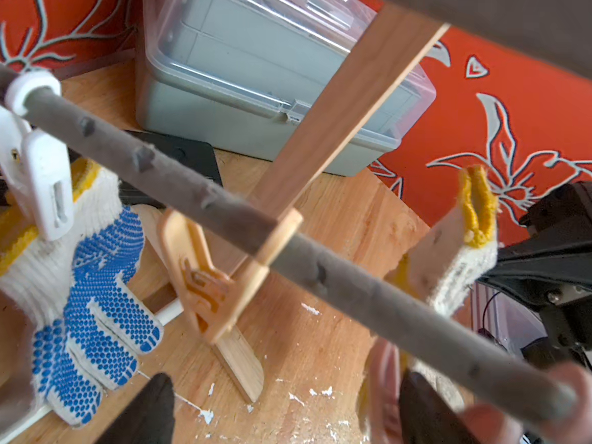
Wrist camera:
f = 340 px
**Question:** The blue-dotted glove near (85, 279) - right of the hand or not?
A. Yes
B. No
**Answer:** B.

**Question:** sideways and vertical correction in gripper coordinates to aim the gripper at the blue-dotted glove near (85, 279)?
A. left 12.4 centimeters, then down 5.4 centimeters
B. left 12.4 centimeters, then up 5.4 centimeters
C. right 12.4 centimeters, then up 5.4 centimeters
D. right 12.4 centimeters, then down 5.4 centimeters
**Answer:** A.

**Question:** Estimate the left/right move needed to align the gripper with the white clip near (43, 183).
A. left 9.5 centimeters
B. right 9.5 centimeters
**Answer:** A.

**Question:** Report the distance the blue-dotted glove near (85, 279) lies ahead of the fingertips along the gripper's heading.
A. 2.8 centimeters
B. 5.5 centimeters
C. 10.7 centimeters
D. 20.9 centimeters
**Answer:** C.

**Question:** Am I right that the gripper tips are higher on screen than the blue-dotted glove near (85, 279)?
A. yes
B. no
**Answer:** B.

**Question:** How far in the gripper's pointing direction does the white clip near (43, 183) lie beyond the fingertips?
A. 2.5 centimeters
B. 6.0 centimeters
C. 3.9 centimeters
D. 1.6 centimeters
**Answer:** B.

